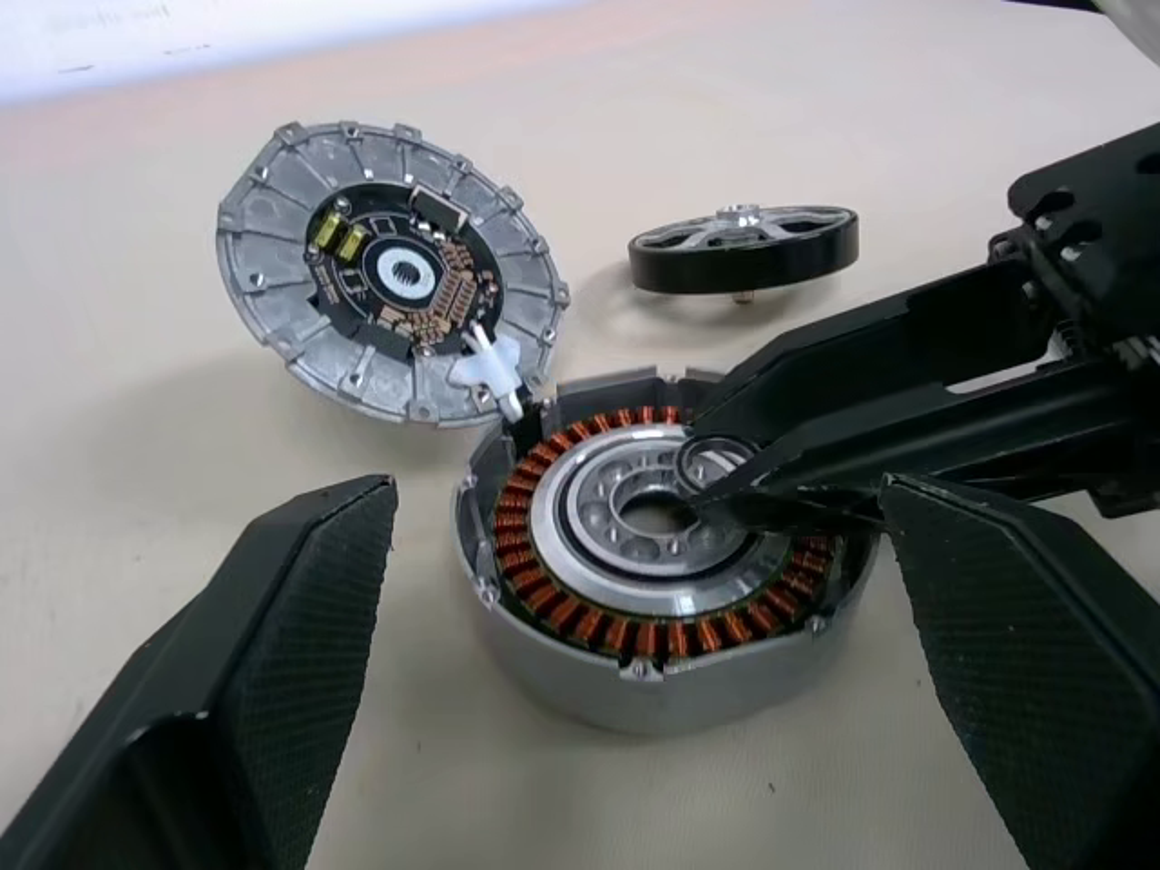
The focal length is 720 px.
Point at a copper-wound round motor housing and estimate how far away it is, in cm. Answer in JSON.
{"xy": [675, 626], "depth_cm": 13.5}
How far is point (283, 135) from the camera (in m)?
0.17
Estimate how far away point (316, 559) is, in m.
0.07
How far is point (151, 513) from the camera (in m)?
0.18
